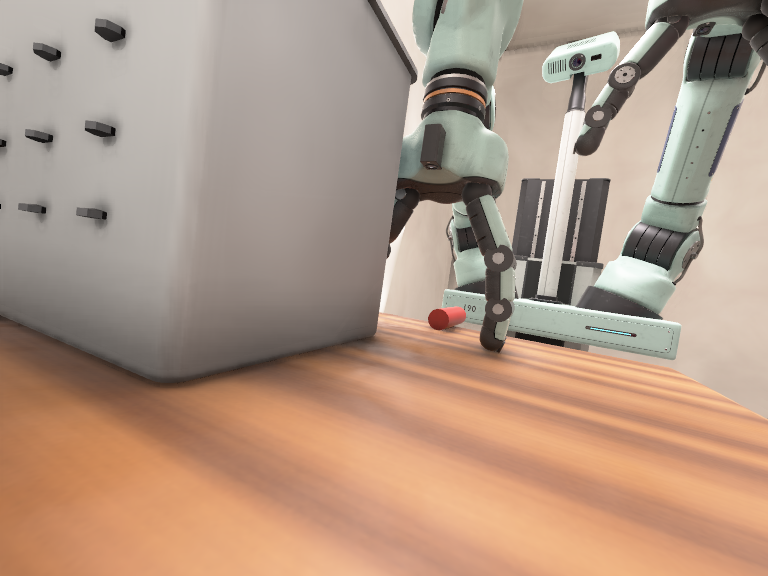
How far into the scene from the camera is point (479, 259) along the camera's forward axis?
918mm

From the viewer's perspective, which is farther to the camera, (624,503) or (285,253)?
(285,253)

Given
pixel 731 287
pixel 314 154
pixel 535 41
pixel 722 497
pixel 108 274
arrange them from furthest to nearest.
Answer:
pixel 535 41 > pixel 731 287 > pixel 314 154 > pixel 108 274 > pixel 722 497

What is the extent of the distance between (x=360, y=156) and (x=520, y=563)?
212 mm

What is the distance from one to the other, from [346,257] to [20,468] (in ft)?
0.55

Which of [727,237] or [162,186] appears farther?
[727,237]

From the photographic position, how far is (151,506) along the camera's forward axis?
6.7 cm

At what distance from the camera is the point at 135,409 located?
104mm

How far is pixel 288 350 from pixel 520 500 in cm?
13.0

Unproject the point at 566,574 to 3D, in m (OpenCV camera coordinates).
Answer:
(0.036, 0.056, 0.064)

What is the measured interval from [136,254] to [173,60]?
74 millimetres

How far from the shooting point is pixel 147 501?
2.68 inches

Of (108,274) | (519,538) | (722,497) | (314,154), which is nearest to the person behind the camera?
(519,538)

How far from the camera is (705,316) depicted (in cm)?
197.5

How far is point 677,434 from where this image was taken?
0.485 feet

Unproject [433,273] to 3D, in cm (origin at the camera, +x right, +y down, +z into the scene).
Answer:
(33.6, -9.8, 224.2)

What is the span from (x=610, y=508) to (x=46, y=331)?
0.24 metres

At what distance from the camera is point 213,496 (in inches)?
2.83

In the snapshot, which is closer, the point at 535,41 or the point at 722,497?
the point at 722,497

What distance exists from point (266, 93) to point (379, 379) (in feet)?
0.46

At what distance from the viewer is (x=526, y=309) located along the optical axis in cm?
80.8

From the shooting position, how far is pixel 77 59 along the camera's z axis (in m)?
0.15

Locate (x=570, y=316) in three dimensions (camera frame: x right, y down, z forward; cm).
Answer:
(43.4, 6.6, 76.8)
